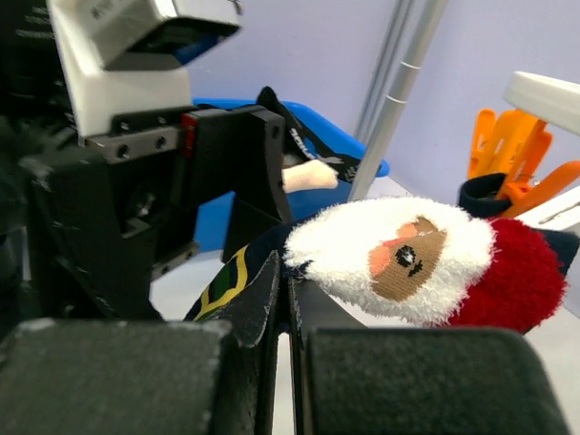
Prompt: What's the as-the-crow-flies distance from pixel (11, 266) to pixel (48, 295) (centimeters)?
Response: about 33.8 cm

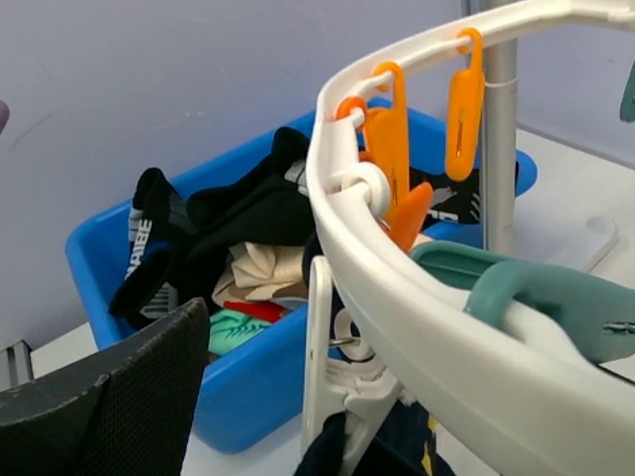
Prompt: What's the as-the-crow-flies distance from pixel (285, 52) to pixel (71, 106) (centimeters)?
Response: about 24.6 cm

